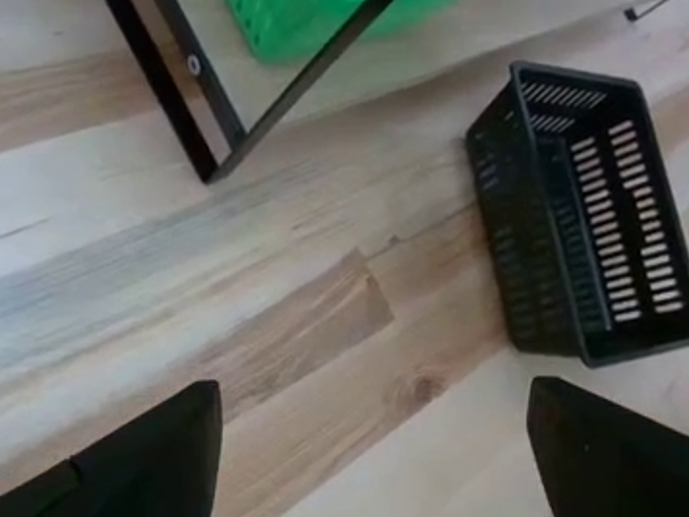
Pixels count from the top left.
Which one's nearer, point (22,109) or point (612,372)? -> point (22,109)
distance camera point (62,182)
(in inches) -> approximately 9.5 in
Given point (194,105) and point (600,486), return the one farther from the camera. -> point (194,105)
